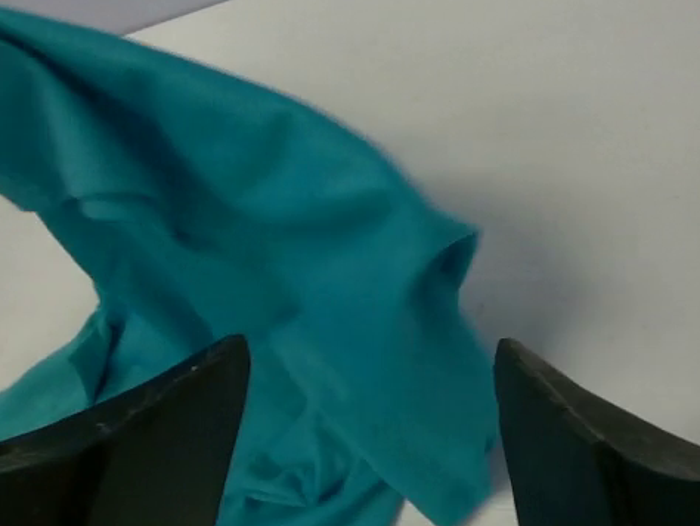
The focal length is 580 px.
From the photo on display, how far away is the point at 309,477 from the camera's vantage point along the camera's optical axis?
0.335 meters

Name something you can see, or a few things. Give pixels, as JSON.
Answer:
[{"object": "t-shirt", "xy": [275, 268]}]

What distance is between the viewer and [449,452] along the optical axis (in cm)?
28.5

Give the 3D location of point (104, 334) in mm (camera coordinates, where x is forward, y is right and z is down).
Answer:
(451, -186, 55)

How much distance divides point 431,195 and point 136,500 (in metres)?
0.296

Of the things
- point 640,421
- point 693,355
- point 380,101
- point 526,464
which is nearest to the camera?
point 640,421

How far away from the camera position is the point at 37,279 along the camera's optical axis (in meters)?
0.537

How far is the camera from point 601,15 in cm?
34.5

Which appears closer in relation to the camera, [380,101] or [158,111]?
[158,111]

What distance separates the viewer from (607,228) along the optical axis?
30.2 centimetres

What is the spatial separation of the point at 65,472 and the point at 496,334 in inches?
10.53

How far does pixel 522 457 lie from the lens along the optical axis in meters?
0.117

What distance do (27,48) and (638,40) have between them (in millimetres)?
312

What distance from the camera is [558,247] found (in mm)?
312

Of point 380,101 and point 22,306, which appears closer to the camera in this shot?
point 380,101

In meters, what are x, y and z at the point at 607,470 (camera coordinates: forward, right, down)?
(0.070, 0.033, 0.026)

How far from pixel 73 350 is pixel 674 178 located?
17.12 inches

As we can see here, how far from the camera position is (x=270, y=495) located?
0.343 meters
